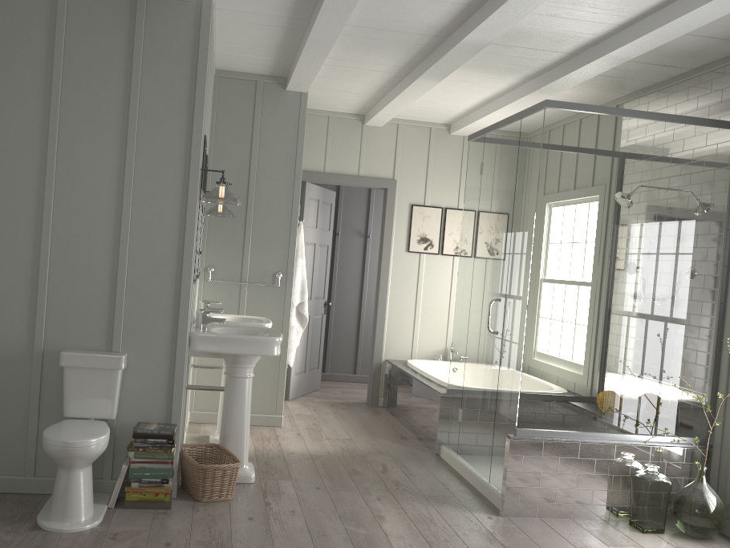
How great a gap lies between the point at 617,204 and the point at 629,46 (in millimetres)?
873

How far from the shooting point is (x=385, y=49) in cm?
471

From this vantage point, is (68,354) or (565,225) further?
(565,225)

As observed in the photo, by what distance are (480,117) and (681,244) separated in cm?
238

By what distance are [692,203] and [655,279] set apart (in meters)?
0.50

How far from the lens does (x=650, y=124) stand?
4.21 metres

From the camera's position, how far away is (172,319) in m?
3.77

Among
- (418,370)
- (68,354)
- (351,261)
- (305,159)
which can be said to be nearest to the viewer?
(68,354)

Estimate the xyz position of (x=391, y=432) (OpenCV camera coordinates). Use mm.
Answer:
(210, 1306, 5840)

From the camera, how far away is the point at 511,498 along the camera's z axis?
4056 mm

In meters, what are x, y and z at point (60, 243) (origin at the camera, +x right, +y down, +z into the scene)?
(-1.60, -0.16, 3.64)

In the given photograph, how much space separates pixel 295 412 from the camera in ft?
20.5

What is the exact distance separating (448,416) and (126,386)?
2446 mm

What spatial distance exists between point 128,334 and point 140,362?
0.16 meters

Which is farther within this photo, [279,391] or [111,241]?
[279,391]

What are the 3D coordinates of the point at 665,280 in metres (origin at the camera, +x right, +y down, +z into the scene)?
(1.74, 0.04, 4.26)

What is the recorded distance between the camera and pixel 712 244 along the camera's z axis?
4.32 meters

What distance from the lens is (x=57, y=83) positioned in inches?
142

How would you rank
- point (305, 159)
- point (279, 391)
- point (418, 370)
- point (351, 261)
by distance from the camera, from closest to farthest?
point (279, 391), point (418, 370), point (305, 159), point (351, 261)

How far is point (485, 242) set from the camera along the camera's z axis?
4.78m

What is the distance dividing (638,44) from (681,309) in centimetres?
153

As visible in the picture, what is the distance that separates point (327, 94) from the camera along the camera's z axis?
6.06 metres

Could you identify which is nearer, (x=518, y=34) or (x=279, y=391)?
(x=518, y=34)
